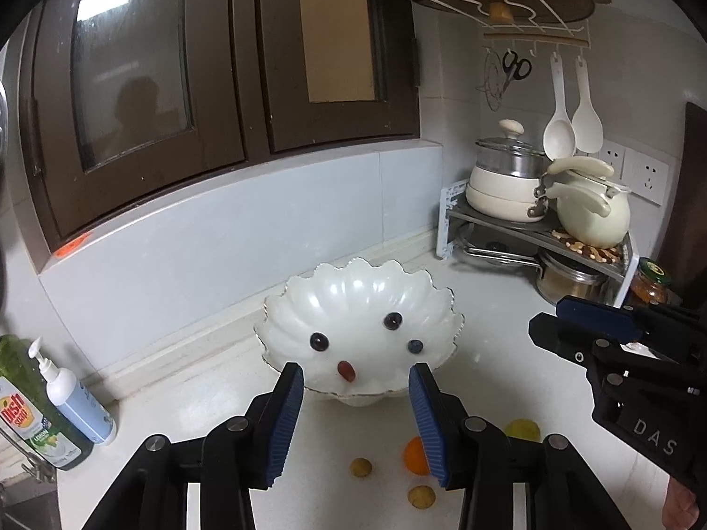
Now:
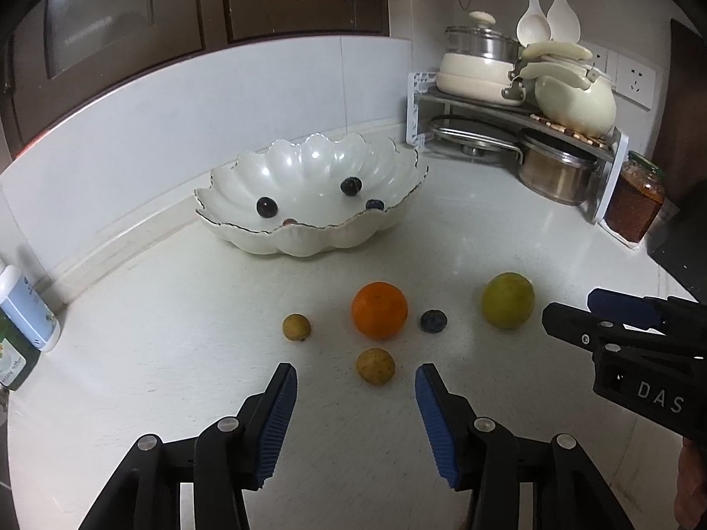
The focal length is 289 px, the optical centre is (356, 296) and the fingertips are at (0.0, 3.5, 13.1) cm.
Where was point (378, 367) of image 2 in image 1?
[425, 500]
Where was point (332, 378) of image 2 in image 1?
[389, 506]
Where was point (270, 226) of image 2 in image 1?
[324, 363]
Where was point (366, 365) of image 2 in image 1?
[416, 499]
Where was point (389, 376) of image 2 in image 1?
[431, 504]
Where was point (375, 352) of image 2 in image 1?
[422, 489]
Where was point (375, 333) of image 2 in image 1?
[421, 470]
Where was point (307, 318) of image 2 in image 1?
[369, 461]
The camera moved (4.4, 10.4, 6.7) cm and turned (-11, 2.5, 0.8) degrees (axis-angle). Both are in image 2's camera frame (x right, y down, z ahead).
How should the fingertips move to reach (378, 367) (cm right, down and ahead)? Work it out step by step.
Match in image 1: (425, 500)
Lens distortion: too large to triangulate
Estimated depth ≈ 19.5 cm
Right of the camera = (x − centre x) × depth ÷ focal length = (378 − 356) × 19.5 ÷ 289 = 1.5 cm
Down from the camera = (y − centre y) × depth ÷ focal length = (367 − 296) × 19.5 ÷ 289 = 4.8 cm
Offset = (right, down, depth) − fingertips = (1.5, 4.8, 19.5) − (0.0, 3.5, 13.1) = (1.5, 1.3, 6.4) cm
Would closing now pinch that exact spot? no
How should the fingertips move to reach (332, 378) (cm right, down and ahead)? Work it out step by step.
Match in image 1: (389, 506)
Lens distortion: too large to triangulate
Estimated depth ≈ 21.4 cm
Right of the camera ≈ -1.8 cm
Down from the camera ≈ 6.3 cm
Offset = (right, down, depth) − fingertips = (-1.8, 6.3, 21.4) − (0.0, 3.5, 13.1) = (-1.8, 2.8, 8.3) cm
Would closing now pinch that exact spot? no
